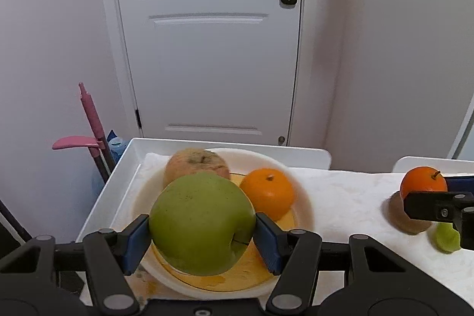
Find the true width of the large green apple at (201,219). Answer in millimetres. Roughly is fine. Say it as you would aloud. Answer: forty-nine millimetres
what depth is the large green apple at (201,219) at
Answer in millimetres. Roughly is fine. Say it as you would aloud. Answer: one hundred twenty-four millimetres
